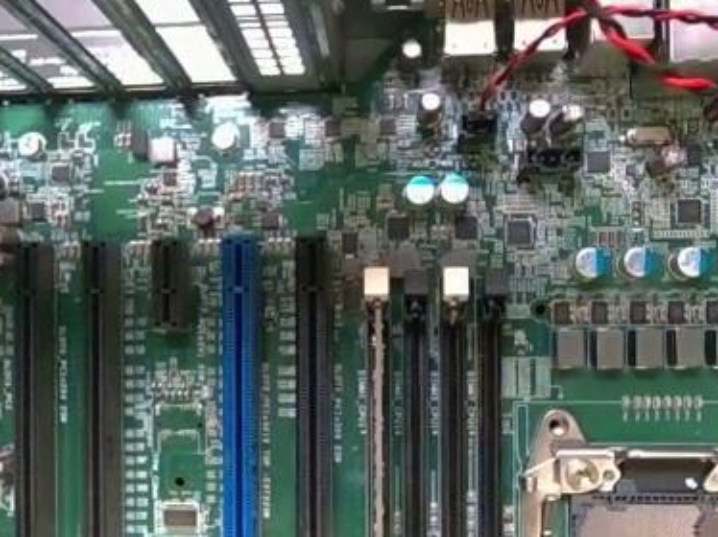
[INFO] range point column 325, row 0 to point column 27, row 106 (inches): 4.1
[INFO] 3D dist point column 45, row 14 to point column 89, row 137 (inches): 2.3
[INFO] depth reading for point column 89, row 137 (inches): 8.8
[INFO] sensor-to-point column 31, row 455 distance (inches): 8.1
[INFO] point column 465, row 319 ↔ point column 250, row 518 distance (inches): 3.2
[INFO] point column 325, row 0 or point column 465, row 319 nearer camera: point column 325, row 0
